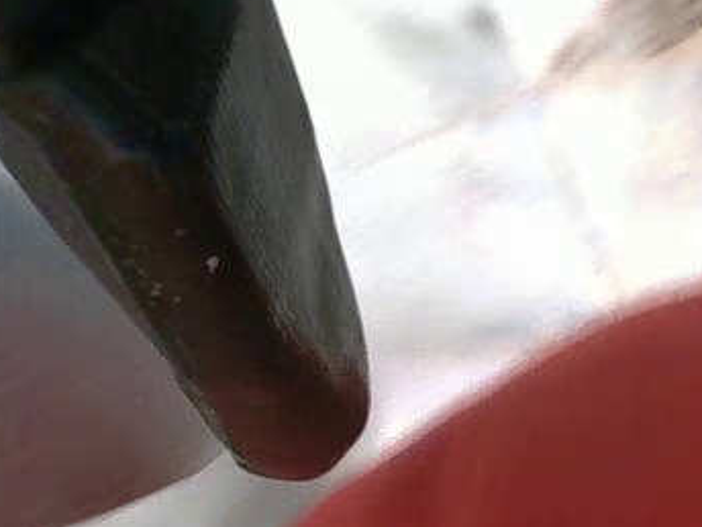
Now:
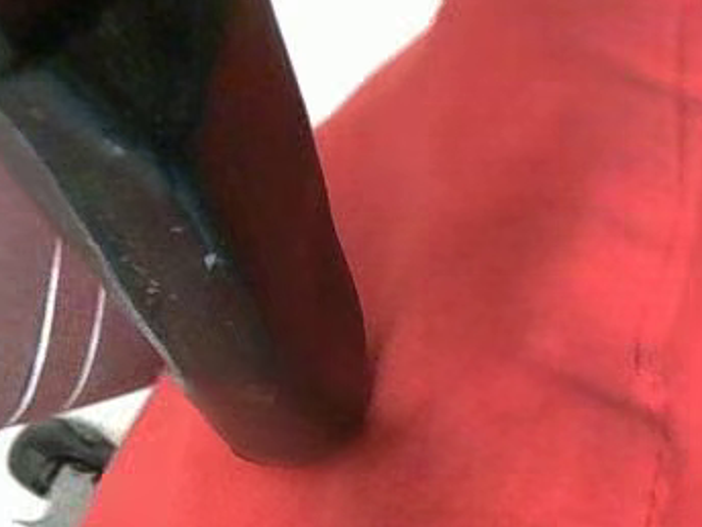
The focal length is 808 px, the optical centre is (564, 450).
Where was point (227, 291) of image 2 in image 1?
on the gripper
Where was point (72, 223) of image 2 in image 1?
on the gripper
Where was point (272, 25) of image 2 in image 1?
on the gripper
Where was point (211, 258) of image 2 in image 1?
on the gripper
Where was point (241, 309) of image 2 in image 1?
on the gripper
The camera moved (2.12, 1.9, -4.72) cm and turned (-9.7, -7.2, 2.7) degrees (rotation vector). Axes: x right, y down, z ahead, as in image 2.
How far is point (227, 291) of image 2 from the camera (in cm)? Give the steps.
Same point in image 1: it moves with the camera, so can't triangulate
Estimated depth ~ 6.2 cm
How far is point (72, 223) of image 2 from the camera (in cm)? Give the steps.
Same point in image 1: it moves with the camera, so can't triangulate
Estimated depth ~ 5.6 cm
